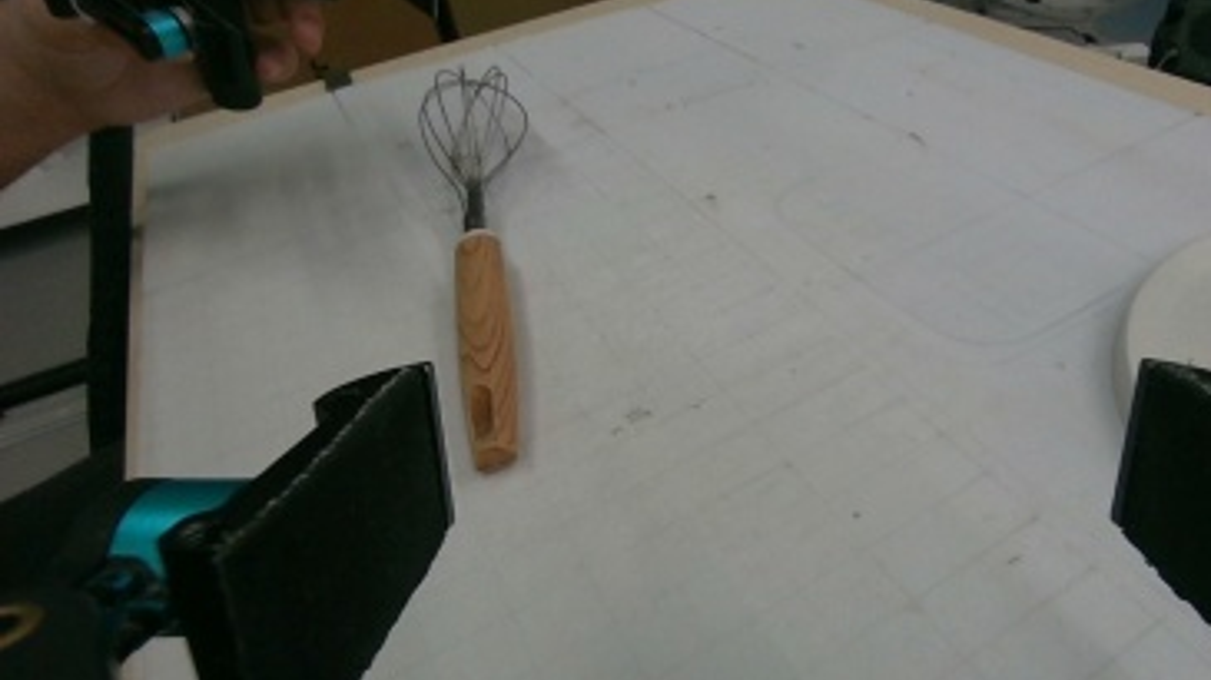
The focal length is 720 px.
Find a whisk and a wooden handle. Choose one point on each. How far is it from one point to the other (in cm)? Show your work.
Whisk: at (472, 111), depth ~ 46.6 cm
Wooden handle: at (482, 280), depth ~ 28.8 cm
Offset across the image ~ 14.3 cm
Depth offset = 46.6 - 28.8 = 17.8 cm
Straight-line distance = sqrt(offset across the image**2 + depth offset**2) = sqrt(14.3**2 + 17.8**2) = 22.8 cm
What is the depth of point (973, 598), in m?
0.192
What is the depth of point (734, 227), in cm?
33.5
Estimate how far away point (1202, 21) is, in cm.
135.8
